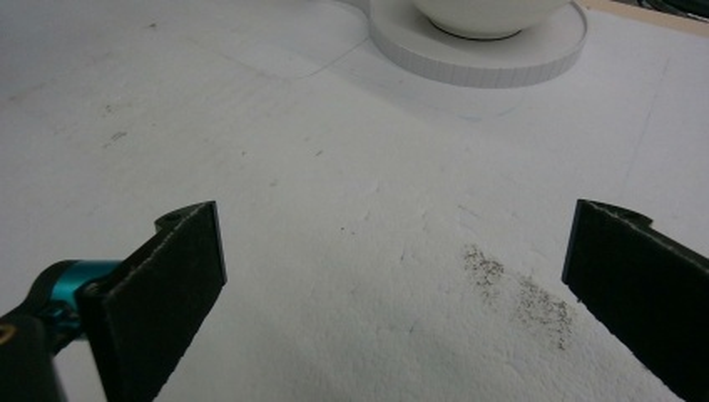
- How much distance separates the camera from point [408, 364]?
- 13.7 cm
- Find the real distance, not the image one, between point [569, 377] and point [400, 67].
- 21.3 cm
- Can you tell me whether point [561, 111] or point [569, 377] is closer to the camera?
- point [569, 377]
- What's the depth to point [589, 151]?
- 20.7 cm
- At what distance from the camera does point [400, 67] appear?
- 26.4 cm
